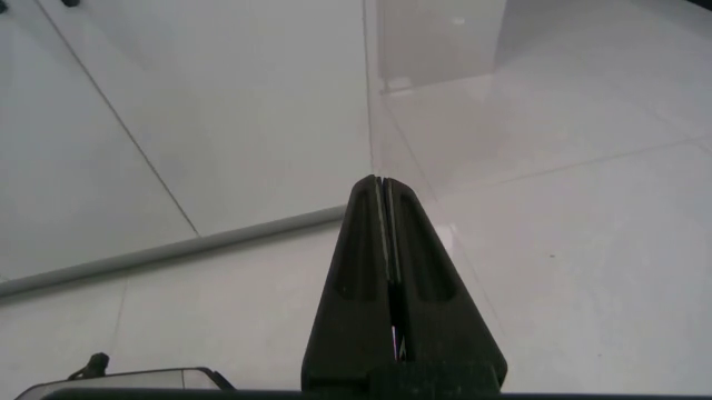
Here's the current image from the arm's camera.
**Question:** Tell me the distance from the viewpoint to point (145,260).
a) 481 millimetres b) 267 millimetres c) 148 millimetres d) 869 millimetres
**Answer:** d)

**Question:** Give me the range from the camera to point (590,348).
a) 3261 millimetres b) 325 millimetres c) 701 millimetres d) 1512 millimetres
**Answer:** c)

**Question:** Is the camera closer to point (669,62) than to point (190,298)?
a) Yes b) No
**Answer:** b)

**Question:** which is deeper point (167,57) or point (70,183)
a) point (167,57) b) point (70,183)
**Answer:** b)

**Question:** I want to know how far point (240,92) is from the camera.
a) 2311 millimetres b) 571 millimetres c) 284 millimetres d) 1149 millimetres
**Answer:** b)

